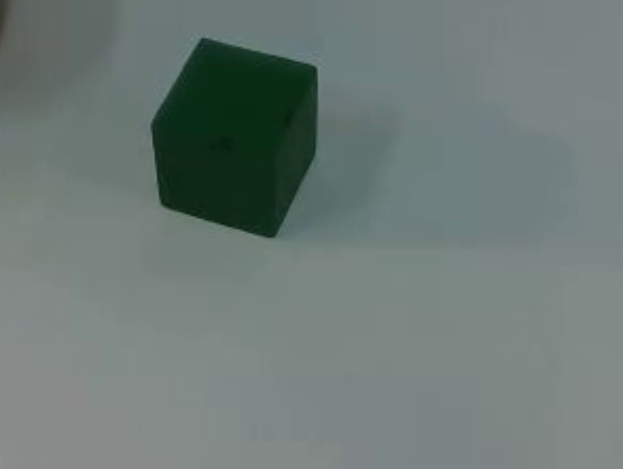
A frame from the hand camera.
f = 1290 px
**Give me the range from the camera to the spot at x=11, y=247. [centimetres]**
49.1 centimetres.

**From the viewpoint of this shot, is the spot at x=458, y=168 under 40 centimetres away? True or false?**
False.

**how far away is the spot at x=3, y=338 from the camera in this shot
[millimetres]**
464 millimetres.

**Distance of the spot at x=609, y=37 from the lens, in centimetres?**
56.6 centimetres.

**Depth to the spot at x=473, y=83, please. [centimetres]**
54.8 centimetres.

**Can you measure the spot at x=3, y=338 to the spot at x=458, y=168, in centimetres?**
19.0 centimetres.

